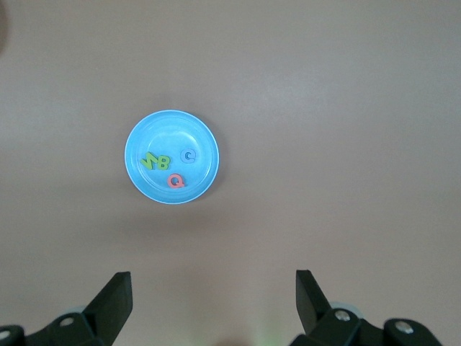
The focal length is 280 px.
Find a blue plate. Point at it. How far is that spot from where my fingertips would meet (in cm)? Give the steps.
Where the fingertips would meet: at (213, 275), depth: about 16.4 cm
Blue plate: at (171, 153), depth: about 60.1 cm
Ahead = object depth - fingertip depth = 60.1 - 16.4 = 43.7 cm
Right of the fingertips: about -11.9 cm
Down from the fingertips: about -10.5 cm
Straight-line distance = sqrt(ahead^2 + right^2 + down^2) = sqrt(43.7^2 + (-11.9)^2 + (-10.5)^2) = 46.5 cm
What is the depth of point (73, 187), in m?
0.620
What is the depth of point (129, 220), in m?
0.630
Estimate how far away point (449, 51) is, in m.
0.571
